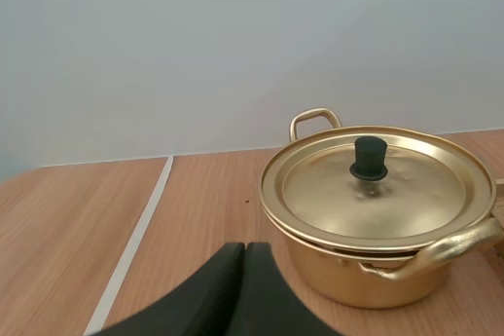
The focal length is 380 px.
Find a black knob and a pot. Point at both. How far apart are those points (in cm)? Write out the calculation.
Black knob: at (367, 158), depth: about 27.0 cm
Pot: at (378, 264), depth: about 22.2 cm
Offset in the image plane: about 6.3 cm
Depth offset = 27.0 - 22.2 = 4.8 cm
Straight-line distance = sqrt(offset in the image plane^2 + depth offset^2) = sqrt(6.3^2 + 4.8^2) = 7.9 cm
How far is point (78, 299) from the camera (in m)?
0.299
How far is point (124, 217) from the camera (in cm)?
39.3
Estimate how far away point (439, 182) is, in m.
0.273
